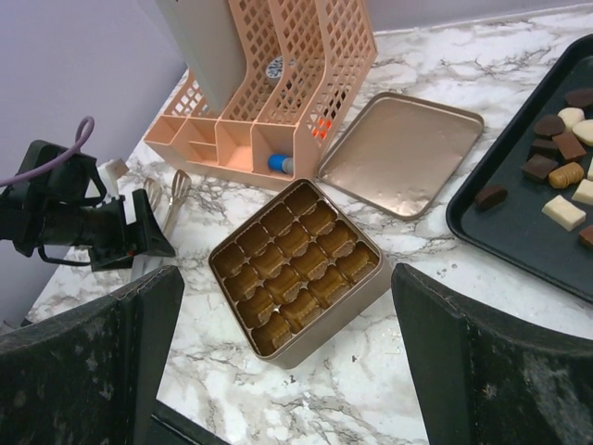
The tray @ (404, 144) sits 435 mm from the gripper's fingertips.
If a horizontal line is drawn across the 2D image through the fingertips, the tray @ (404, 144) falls above it.
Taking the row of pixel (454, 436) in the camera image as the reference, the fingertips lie above it.
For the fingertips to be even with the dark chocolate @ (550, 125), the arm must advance 290 mm.
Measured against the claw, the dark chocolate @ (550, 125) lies right.
